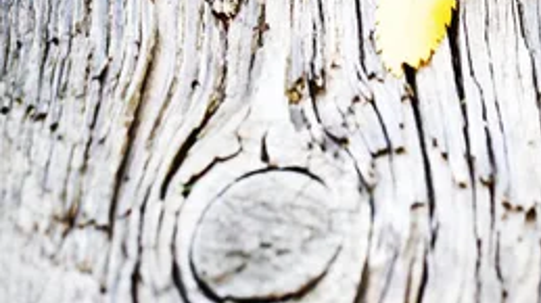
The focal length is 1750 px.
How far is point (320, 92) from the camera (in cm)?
35.8
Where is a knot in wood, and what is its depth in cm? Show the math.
Pixel: (266, 237)
Edges: (199, 281), (331, 195)
Span in the image = sqrt((331 - 199)**2 + (281 - 195)**2) = 158 px
Actual span ~ 3.0 cm
Distance = focal length * actual span / span in the image = 1750 * 3.0 / 158 = 33.2 cm
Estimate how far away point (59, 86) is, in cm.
35.8
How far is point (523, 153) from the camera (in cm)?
35.2
